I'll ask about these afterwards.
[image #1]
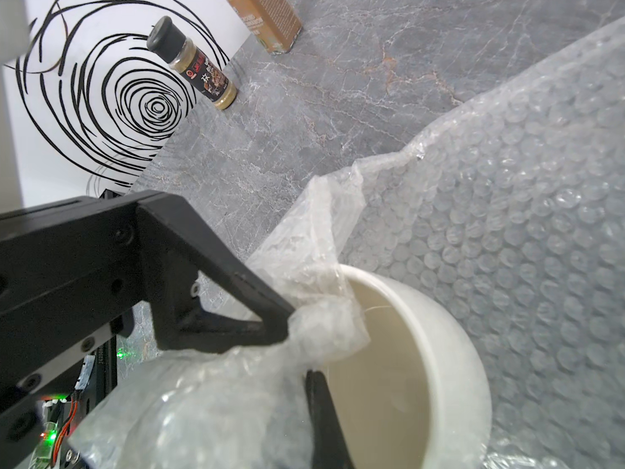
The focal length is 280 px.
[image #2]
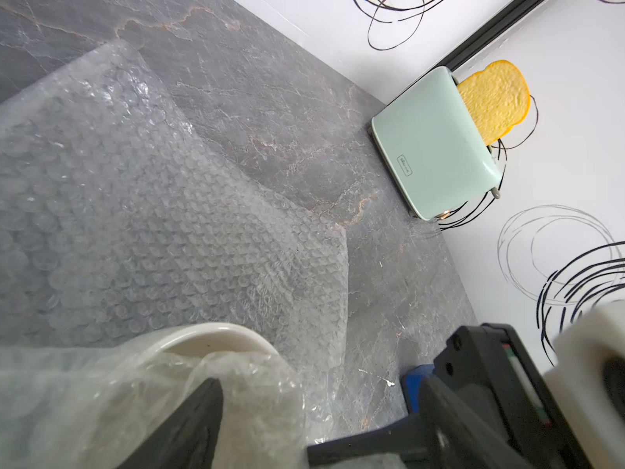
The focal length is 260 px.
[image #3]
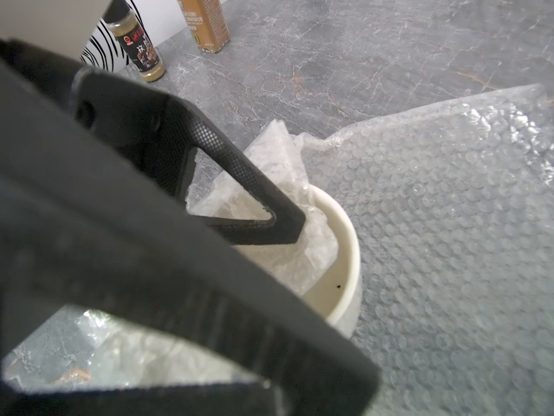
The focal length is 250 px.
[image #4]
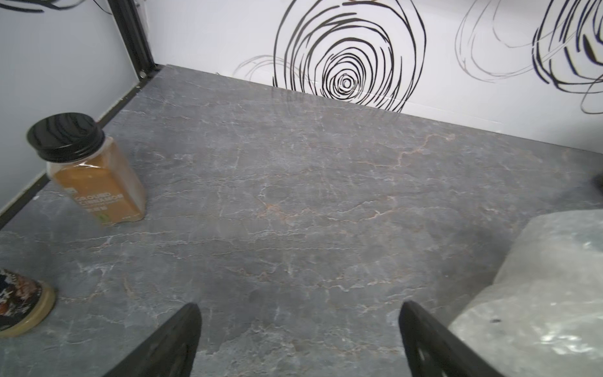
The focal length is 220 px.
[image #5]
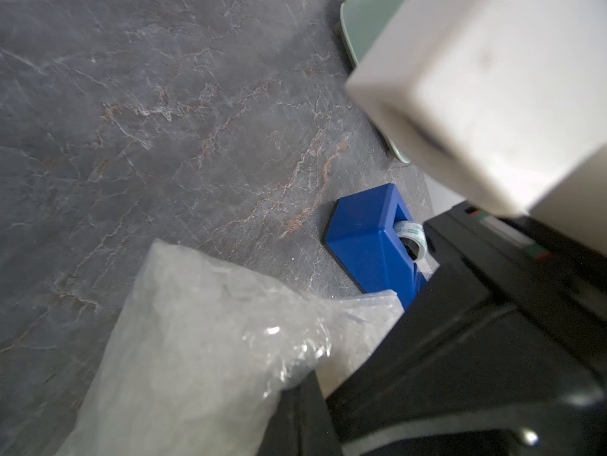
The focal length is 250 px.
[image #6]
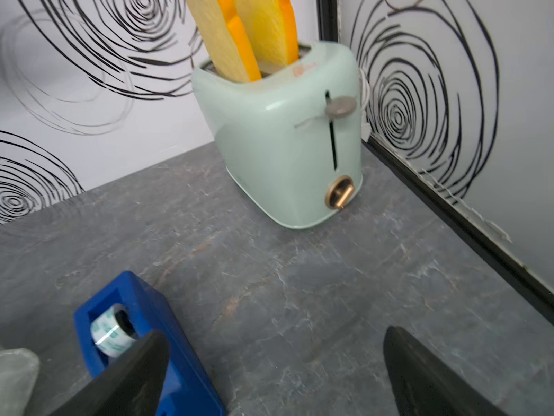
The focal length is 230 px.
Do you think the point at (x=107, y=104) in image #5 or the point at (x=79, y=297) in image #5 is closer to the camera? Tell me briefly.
It looks like the point at (x=79, y=297) in image #5 is nearer.
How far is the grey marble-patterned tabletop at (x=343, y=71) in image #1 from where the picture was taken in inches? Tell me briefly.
Looks like 10.9 inches.
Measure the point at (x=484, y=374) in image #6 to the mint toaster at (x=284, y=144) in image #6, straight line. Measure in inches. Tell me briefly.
They're about 8.9 inches apart.
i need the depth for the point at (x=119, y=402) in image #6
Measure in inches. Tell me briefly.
It's about 2.7 inches away.
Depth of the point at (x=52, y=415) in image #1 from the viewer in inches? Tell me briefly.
It's 12.6 inches away.
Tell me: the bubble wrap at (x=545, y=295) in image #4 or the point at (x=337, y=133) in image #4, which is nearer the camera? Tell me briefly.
The bubble wrap at (x=545, y=295) in image #4, it seems.
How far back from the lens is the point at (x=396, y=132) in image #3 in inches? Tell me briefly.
It's 9.6 inches away.
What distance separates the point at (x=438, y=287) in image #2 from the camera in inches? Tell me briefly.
20.9 inches from the camera.
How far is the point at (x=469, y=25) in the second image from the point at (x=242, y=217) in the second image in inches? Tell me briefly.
Roughly 25.5 inches.
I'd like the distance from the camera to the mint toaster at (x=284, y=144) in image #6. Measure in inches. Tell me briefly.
It's 8.0 inches away.
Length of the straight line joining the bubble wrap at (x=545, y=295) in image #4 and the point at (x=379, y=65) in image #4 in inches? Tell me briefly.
15.9 inches or so.
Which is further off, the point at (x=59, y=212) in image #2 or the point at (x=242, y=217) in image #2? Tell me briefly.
That's the point at (x=242, y=217) in image #2.
